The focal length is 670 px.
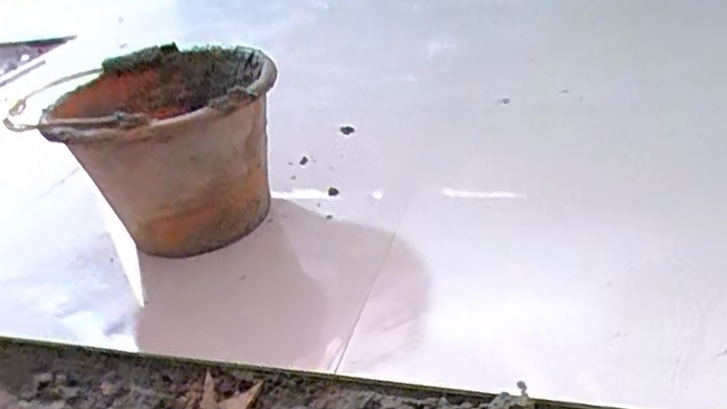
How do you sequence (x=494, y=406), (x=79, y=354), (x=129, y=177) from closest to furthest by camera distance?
(x=494, y=406)
(x=79, y=354)
(x=129, y=177)

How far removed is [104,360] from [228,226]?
0.737 ft

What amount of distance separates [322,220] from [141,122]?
30.2 centimetres

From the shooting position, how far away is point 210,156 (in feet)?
2.650

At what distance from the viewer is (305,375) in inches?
26.00

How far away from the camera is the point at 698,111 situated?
651 mm

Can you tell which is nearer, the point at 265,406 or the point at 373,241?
the point at 265,406

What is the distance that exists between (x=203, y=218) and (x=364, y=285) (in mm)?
257

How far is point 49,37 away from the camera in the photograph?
2137 mm

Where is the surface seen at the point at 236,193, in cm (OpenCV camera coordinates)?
(-16.1, -1.4, 85.1)

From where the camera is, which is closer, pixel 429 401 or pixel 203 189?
pixel 429 401

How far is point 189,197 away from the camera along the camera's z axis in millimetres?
837

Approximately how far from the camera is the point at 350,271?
3.183 ft

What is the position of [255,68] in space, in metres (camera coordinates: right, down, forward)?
(-0.141, -0.179, 0.881)

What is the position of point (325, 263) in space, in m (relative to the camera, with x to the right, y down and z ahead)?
(-0.055, 0.086, 0.989)

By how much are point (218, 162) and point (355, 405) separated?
35.4 cm

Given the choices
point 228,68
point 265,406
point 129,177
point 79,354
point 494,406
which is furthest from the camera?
point 228,68

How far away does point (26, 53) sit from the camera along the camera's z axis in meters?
1.977

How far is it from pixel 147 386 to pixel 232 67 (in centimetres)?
44.0

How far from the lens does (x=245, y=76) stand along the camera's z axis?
35.59 inches

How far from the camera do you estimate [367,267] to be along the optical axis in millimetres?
949

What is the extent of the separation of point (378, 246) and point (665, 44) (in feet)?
1.697

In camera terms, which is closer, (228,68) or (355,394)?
(355,394)
